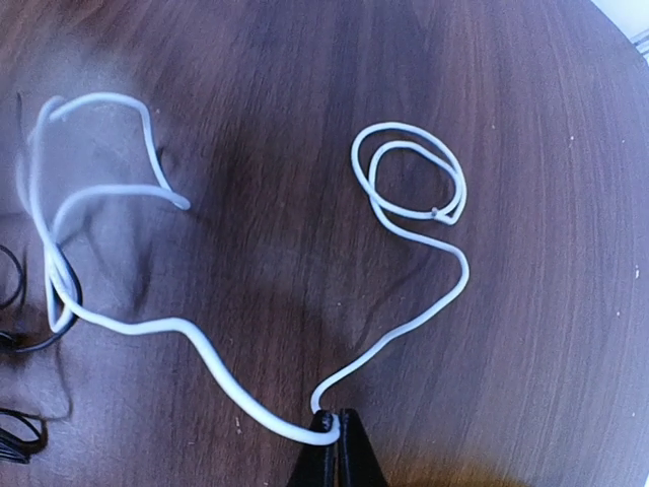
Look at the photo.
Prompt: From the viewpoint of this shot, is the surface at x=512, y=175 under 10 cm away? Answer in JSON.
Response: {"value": false}

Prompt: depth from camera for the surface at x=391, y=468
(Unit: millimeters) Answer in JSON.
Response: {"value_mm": 137}

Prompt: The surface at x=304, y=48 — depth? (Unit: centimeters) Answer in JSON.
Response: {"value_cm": 14.9}

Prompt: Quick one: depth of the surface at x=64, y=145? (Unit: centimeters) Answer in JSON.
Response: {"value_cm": 11.2}

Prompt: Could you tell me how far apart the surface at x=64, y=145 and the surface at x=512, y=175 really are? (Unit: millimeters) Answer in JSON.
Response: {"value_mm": 229}

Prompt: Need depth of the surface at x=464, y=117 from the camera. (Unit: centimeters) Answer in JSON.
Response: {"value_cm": 17.2}

